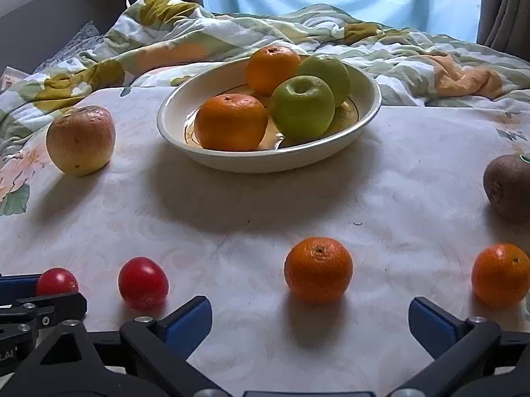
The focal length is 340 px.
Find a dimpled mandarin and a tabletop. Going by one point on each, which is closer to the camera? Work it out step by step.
Dimpled mandarin: pixel (318, 268), depth ≈ 16.6 cm
Tabletop: pixel (393, 196), depth ≈ 23.3 cm
Comparison: 16.6 < 23.3
Closer: dimpled mandarin
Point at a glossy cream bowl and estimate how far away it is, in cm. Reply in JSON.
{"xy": [357, 124], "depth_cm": 23.6}
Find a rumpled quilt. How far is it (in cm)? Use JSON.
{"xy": [235, 29], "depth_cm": 85.9}
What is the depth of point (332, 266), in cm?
16.5
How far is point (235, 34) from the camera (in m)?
0.860
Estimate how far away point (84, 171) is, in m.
0.259
